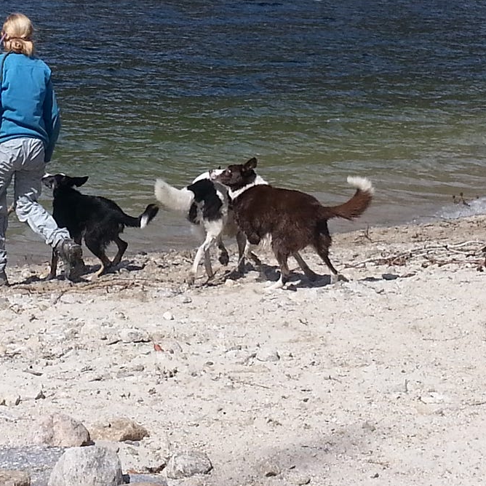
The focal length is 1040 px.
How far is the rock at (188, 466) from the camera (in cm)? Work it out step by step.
Edge pixels: (163, 472), (212, 464)
True size ≈ 24.9 cm
Apparent size = sqrt((212 - 163)^2 + (472 - 464)^2) = 50 px
Distance from the camera = focal length * true size / apparent size = 1040 * 24.9 / 50 = 517.9 cm
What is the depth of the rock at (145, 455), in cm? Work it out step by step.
Edge pixels: (119, 457), (167, 457)
True size ≈ 24.8 cm
Apparent size = 167 - 119 = 48 px
Distance from the camera = focal length * true size / apparent size = 1040 * 24.8 / 48 = 537.3 cm
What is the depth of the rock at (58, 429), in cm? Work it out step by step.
Edge pixels: (33, 431), (91, 439)
True size ≈ 29.9 cm
Apparent size = sqrt((91 - 33)^2 + (439 - 431)^2) = 59 px
Distance from the camera = focal length * true size / apparent size = 1040 * 29.9 / 59 = 527.1 cm
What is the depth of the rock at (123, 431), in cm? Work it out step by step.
Edge pixels: (90, 432), (148, 432)
True size ≈ 30.9 cm
Apparent size = 148 - 90 = 58 px
Distance from the camera = focal length * true size / apparent size = 1040 * 30.9 / 58 = 554.1 cm
